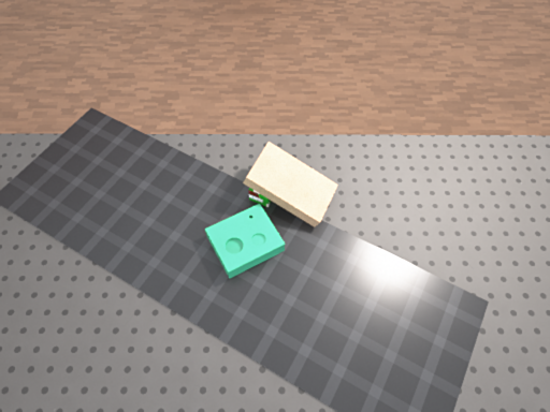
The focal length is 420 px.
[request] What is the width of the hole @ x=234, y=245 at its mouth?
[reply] 2.4 cm
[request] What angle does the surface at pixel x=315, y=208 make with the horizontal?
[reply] 20°
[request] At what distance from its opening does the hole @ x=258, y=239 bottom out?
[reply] 0.3 cm
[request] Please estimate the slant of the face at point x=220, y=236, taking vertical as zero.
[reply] 89°
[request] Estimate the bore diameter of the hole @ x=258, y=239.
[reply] 1.9 cm
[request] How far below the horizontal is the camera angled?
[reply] 59°
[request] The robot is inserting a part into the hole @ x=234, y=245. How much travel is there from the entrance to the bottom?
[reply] 0.6 cm
